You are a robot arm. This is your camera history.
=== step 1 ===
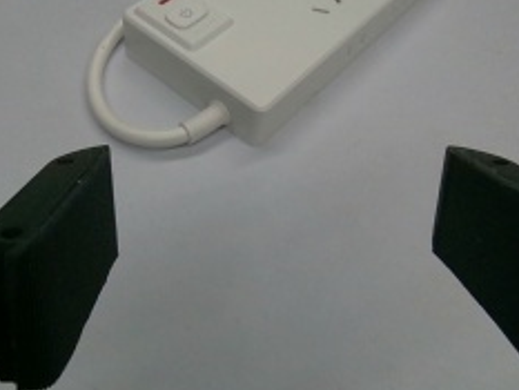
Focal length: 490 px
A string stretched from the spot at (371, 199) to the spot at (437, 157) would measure 42 millimeters.
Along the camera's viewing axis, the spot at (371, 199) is 208 millimeters out.
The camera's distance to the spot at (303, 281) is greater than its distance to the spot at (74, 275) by 102 millimeters.
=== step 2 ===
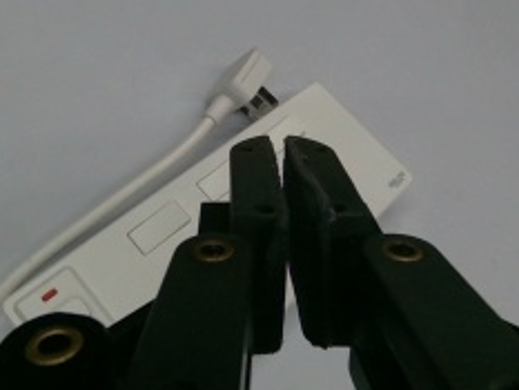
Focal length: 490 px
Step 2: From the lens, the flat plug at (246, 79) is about 273 millimeters away.
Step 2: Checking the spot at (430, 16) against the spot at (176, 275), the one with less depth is the spot at (176, 275).
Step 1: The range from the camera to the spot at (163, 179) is 202 millimeters.
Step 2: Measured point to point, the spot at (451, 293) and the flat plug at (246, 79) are 224 millimeters apart.
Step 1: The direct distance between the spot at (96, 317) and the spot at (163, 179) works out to 61 millimeters.
